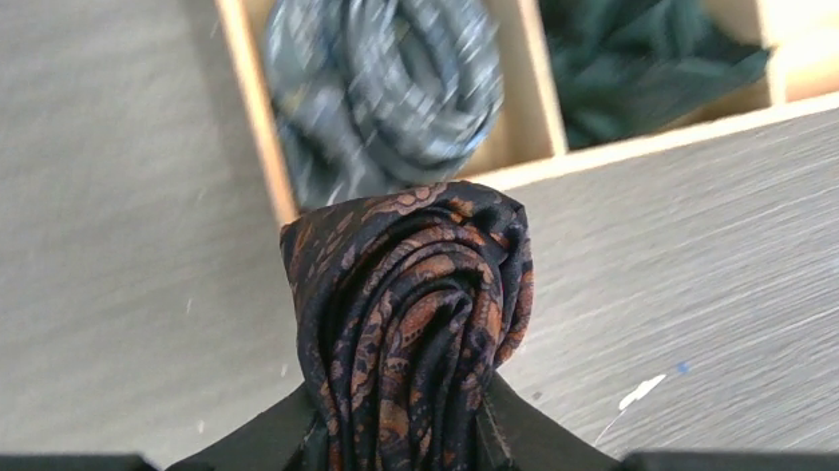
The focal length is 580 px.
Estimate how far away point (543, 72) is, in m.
0.23
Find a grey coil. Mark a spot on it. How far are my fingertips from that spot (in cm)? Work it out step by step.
Where the fingertips would meet: at (405, 364), depth ≈ 14.9 cm
Grey coil: at (379, 48), depth ≈ 20.3 cm
Forward = object depth − fingertip depth = 20.3 − 14.9 = 5.4 cm
Right of the fingertips ≈ -1.0 cm
Down from the fingertips ≈ -10.4 cm
Distance = √(forward² + right² + down²) = √(5.4² + (-1.0)² + (-10.4)²) = 11.8 cm
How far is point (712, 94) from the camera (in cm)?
23.2
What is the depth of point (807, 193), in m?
0.32
